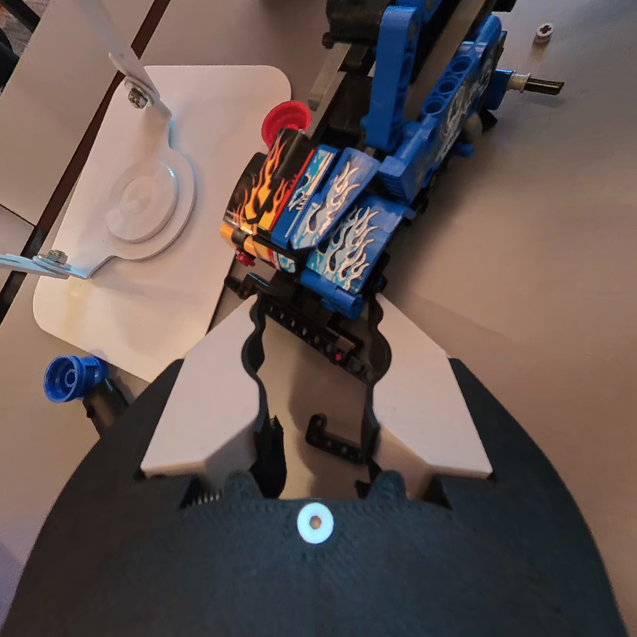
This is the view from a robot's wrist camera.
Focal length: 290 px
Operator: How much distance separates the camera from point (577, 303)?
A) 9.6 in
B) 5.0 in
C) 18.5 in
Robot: B)
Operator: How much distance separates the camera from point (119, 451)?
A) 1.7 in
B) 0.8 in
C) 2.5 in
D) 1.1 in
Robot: C)
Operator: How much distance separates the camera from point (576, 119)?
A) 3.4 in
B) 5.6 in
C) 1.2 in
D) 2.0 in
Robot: B)
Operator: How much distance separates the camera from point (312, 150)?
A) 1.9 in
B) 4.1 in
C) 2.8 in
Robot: B)
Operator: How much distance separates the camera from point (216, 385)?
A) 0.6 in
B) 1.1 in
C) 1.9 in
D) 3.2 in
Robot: D)
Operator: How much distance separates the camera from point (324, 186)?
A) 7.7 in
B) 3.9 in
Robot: B)
